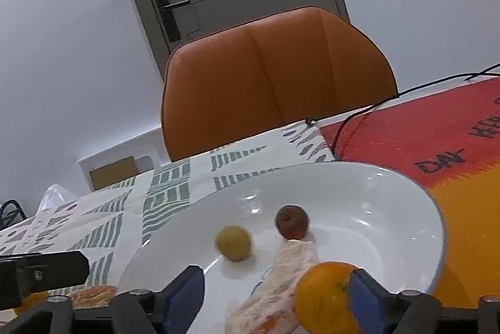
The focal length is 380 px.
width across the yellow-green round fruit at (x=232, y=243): 25 mm
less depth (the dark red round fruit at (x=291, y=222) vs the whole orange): The whole orange
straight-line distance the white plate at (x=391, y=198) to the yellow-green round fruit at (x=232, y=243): 115 mm
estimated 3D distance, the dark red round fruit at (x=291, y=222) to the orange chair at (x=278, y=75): 565 mm
